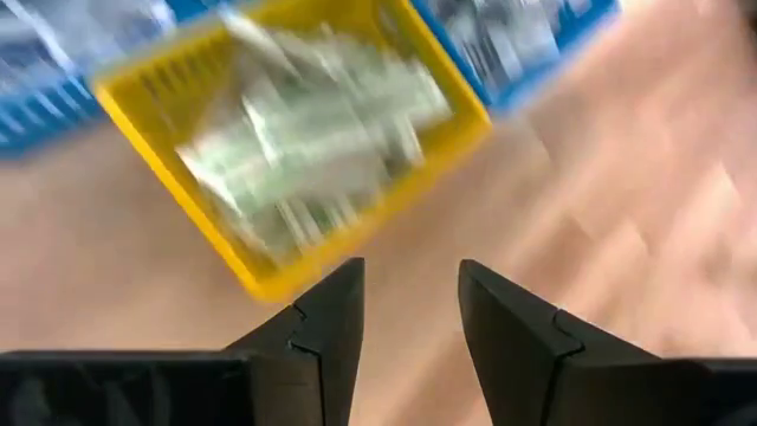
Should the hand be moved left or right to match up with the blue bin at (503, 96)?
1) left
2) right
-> 2)
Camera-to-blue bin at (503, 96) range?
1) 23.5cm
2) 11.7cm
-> 1)
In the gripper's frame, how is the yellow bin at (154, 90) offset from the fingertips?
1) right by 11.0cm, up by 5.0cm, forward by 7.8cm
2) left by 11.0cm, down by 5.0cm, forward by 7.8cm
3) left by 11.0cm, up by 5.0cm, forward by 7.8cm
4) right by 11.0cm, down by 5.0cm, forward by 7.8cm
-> 3)
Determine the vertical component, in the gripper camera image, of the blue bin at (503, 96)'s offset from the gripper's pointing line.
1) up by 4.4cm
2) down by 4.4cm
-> 1)
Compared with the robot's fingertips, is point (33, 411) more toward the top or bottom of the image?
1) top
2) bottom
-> 2)
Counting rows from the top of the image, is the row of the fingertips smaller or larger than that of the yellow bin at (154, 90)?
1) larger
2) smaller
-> 1)
